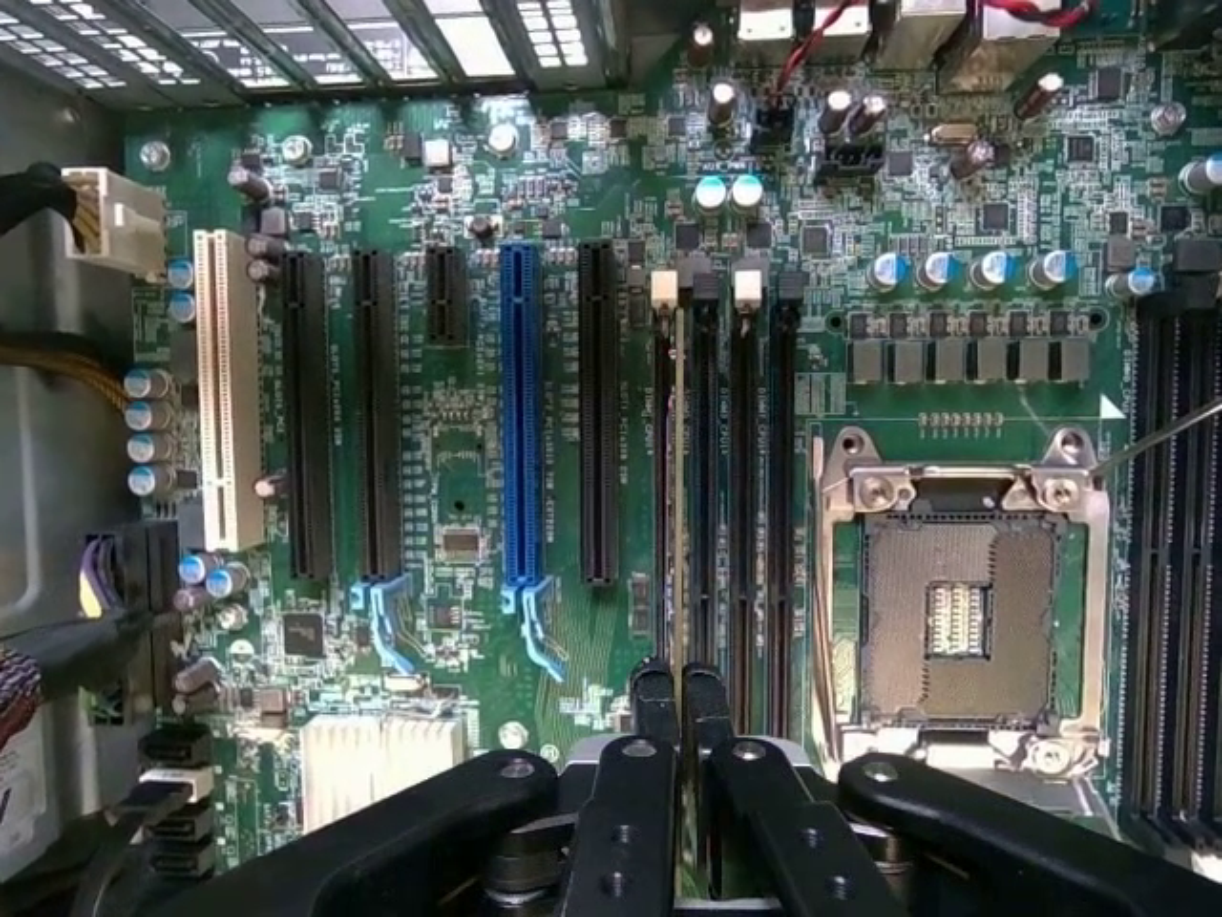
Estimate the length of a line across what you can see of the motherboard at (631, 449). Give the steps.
Physical size ≈ 26.5 cm
Opposite edges: (177, 469), (1143, 427)
Size in the image = √((1143 − 177)² + (469 − 427)²) = 967 px
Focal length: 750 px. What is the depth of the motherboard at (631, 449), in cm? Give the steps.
Depth = focal length × physical size / size in the image = 750 × 26.5 / 967 = 20.6 cm
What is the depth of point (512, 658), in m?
0.212
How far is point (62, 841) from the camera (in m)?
0.206
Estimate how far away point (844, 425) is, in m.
0.199
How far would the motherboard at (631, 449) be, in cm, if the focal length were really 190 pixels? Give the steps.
Depth = focal length × physical size / size in the image = 190 × 26.5 / 967 = 5.2 cm
